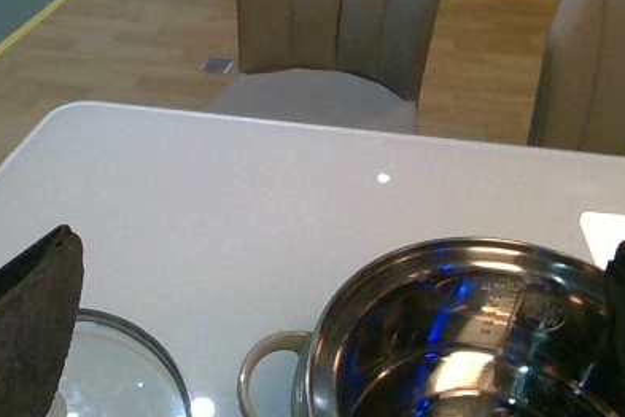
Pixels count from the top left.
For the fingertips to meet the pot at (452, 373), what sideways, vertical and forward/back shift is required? Right by 10.5cm, then down by 28.9cm, then forward by 20.5cm
